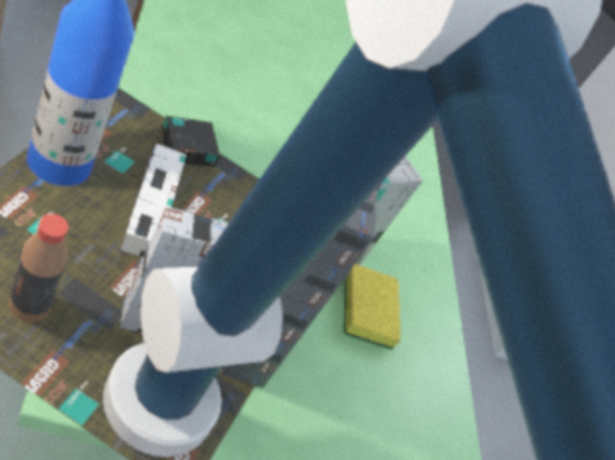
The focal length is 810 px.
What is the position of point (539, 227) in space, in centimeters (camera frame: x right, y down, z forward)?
(11.6, -0.1, 42.2)

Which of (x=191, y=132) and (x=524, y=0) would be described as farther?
(x=191, y=132)

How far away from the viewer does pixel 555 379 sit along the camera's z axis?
415 mm

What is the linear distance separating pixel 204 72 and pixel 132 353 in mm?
614

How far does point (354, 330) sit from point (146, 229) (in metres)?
0.309

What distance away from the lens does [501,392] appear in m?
2.203

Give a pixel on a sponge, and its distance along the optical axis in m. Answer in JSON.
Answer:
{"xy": [372, 307], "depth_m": 1.120}

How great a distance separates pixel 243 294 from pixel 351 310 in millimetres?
432

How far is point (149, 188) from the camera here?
1072 millimetres

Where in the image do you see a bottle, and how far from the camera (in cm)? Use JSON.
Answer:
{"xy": [39, 269], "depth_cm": 83.6}

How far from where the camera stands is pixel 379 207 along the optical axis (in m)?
1.080

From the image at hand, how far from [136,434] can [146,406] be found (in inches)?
1.22

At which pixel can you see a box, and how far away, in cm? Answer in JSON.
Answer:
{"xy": [191, 139], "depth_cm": 118.8}

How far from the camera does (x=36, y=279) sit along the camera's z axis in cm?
84.8

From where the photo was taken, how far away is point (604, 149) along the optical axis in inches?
83.20

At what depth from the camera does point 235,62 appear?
4.633 feet

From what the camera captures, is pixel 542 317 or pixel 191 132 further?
pixel 191 132

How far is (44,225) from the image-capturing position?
81.6cm

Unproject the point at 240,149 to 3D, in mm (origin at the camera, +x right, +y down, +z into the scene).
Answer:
(-105, -127, 1263)
